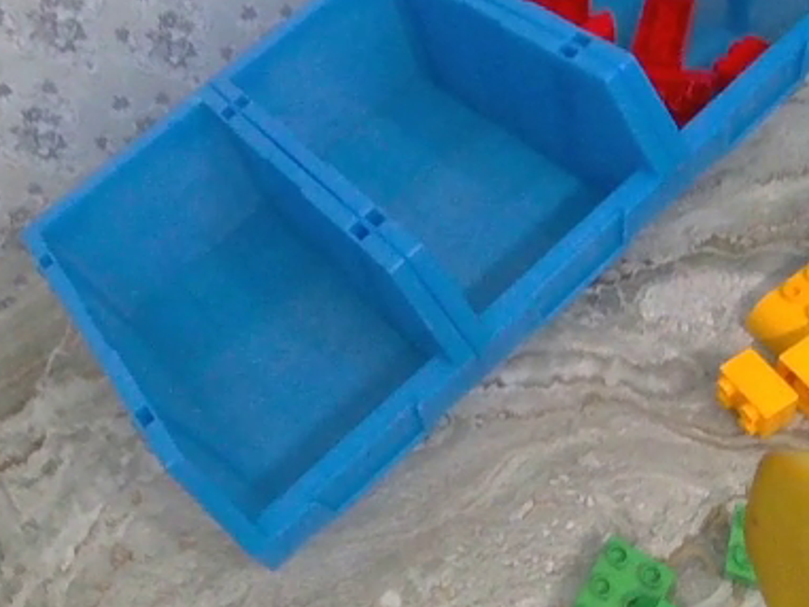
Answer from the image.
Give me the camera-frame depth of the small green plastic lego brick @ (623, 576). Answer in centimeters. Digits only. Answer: 38.0
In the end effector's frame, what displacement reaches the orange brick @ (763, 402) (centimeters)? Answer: right by 21.0, then down by 18.9, then forward by 24.6
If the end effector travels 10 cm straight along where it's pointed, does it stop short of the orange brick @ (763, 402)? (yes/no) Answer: Yes.
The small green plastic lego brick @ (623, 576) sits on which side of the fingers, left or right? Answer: right
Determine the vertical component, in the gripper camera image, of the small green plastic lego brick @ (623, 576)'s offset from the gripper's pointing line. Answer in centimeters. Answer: down by 25.3
